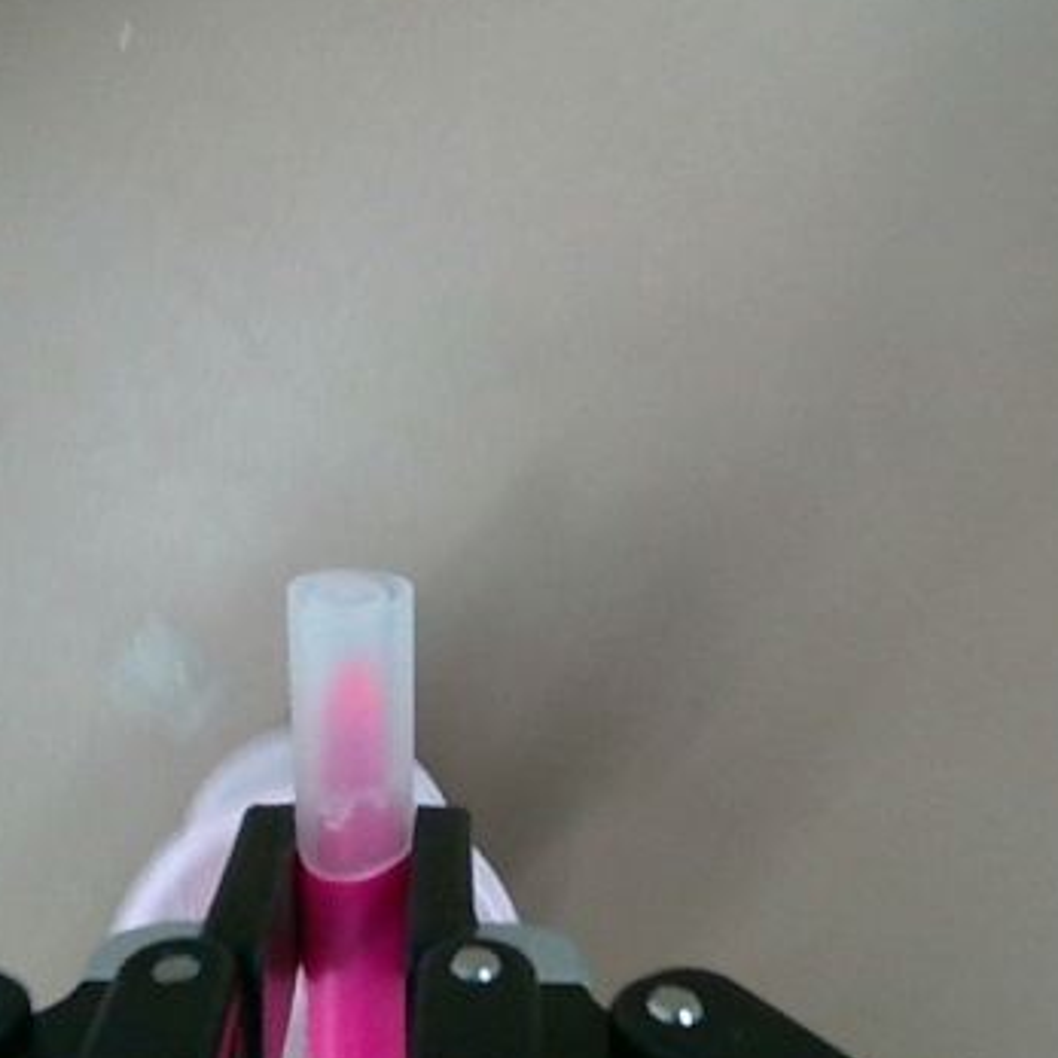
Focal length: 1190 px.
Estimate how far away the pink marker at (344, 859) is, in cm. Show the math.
True span ~ 1.4 cm
Edge pixels: (300, 859), (407, 859)
Apparent span = 407 - 300 = 107 px
Distance = focal length * true span / apparent span = 1190 * 1.4 / 107 = 15.6 cm
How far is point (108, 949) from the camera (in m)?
0.127
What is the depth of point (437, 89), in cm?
35.6
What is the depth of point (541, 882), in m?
0.343
